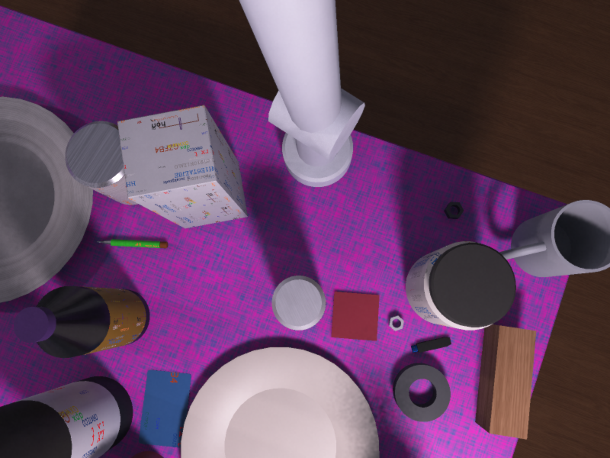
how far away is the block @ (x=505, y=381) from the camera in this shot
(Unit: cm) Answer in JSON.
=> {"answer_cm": 56.8}
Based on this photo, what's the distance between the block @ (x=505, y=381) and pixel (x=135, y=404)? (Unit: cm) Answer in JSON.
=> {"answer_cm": 43.0}
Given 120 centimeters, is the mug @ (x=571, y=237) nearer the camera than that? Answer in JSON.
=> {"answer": true}
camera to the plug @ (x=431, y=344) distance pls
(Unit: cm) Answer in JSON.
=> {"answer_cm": 62.3}
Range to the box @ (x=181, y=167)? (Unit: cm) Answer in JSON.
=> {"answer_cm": 46.3}
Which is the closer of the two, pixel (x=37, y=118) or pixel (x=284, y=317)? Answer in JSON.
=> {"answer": "pixel (x=284, y=317)"}
